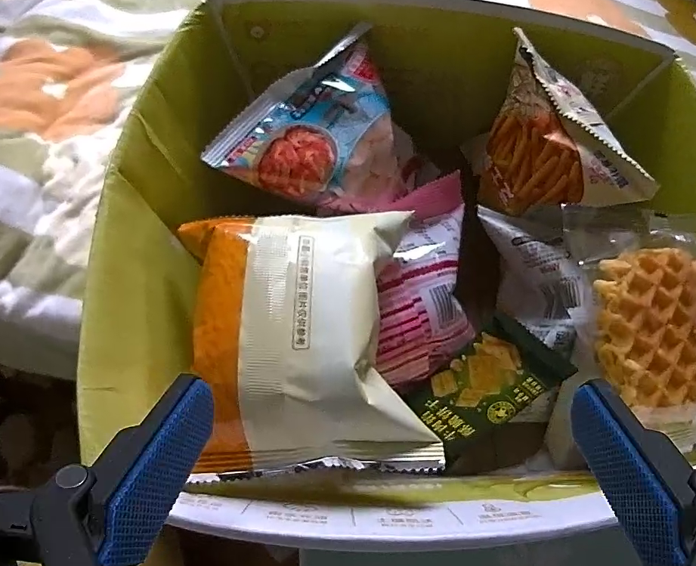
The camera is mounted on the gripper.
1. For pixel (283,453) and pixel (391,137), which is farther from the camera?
pixel (391,137)
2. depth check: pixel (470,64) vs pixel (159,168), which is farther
pixel (470,64)
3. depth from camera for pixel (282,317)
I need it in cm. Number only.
15.1
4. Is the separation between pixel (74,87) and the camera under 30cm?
No
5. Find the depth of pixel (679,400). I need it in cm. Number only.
15.6
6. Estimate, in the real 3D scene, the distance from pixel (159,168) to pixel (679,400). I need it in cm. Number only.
25.6
